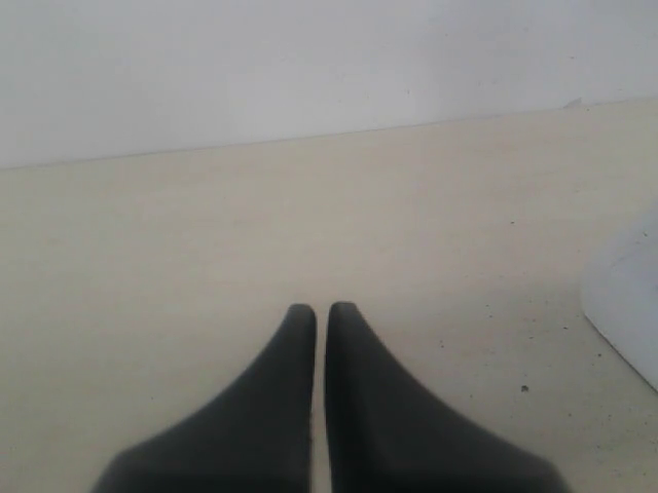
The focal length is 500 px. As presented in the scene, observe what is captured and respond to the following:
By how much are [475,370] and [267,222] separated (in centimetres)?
20.7

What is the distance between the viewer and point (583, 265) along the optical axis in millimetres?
352

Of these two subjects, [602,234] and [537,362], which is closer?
[537,362]

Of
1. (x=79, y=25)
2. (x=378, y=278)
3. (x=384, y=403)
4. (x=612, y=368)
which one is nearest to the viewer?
(x=384, y=403)

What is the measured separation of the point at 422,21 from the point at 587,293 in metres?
0.302

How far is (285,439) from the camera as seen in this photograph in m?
0.061

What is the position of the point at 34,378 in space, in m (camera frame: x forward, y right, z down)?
(0.314, -0.180, 0.096)

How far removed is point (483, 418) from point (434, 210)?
196 millimetres

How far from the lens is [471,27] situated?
489mm

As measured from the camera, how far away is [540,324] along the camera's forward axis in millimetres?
312

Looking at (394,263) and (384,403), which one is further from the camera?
(394,263)

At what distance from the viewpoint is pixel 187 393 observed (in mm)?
291

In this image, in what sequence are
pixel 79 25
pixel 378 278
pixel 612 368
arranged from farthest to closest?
pixel 79 25 > pixel 378 278 > pixel 612 368

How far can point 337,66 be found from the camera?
0.496 m

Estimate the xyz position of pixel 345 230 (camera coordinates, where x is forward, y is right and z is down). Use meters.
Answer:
(0.404, 0.015, 0.006)

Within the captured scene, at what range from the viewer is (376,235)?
0.396m

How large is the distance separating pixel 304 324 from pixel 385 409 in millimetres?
33

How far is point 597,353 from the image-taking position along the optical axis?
0.288m

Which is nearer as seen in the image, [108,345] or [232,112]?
[108,345]

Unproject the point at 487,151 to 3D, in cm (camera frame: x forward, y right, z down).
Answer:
(49.2, 15.6, -6.9)

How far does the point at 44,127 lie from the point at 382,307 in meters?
0.397

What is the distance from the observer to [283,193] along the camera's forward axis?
459 mm

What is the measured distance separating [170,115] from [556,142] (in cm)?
38.3
